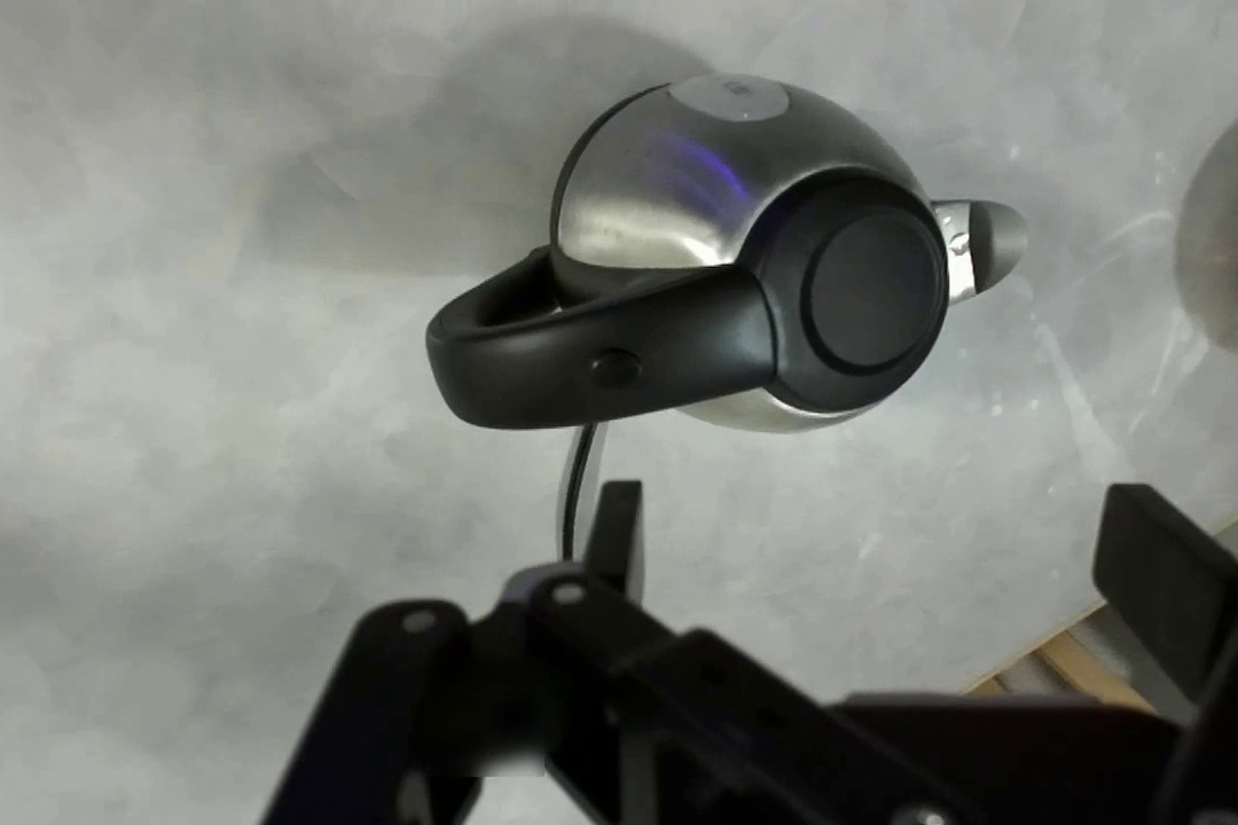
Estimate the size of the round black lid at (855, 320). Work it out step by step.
Actual size ≈ 8.2 cm
Endpoints: (825, 175), (873, 403)
Size in pixels = √((873 - 825)² + (403 - 175)²) = 233 px
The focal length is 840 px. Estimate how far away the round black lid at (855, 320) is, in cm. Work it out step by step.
Depth = focal length · actual size / size in pixels = 840 · 8.2 / 233 = 29.6 cm
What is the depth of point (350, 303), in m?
0.45
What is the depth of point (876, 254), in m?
0.29
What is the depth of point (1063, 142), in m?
0.53
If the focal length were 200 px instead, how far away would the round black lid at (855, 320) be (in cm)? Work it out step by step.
Depth = focal length · actual size / size in pixels = 200 · 8.2 / 233 = 7.0 cm
